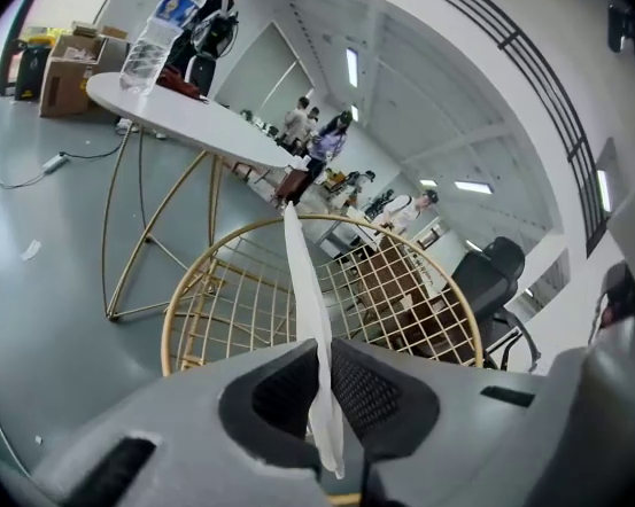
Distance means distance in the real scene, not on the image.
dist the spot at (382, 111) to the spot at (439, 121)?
Around 1.91 meters.
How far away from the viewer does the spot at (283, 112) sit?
Around 4.55 meters.
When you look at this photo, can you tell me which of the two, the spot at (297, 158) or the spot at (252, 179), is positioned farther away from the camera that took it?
The spot at (252, 179).
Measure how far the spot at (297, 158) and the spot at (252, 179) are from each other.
Around 1.02 meters.
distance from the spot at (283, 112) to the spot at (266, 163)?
Around 6.13 meters.
